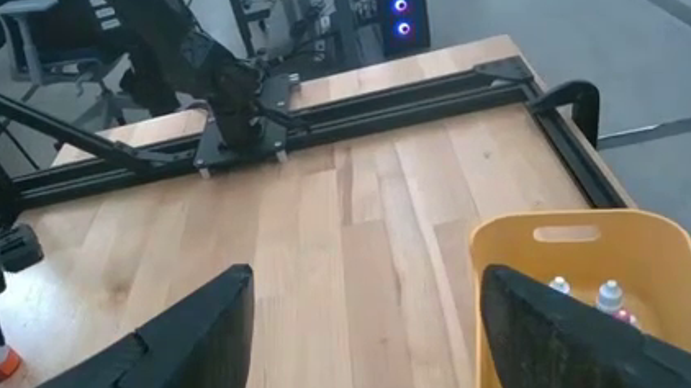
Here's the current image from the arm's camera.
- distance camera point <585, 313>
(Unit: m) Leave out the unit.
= 0.08
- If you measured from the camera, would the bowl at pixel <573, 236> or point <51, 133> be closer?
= bowl at pixel <573, 236>
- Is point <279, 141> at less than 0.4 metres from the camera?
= Nope
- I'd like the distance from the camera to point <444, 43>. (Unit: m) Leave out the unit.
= 3.07
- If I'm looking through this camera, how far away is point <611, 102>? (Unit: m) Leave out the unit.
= 2.27
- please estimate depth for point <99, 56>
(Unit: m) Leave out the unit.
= 2.14
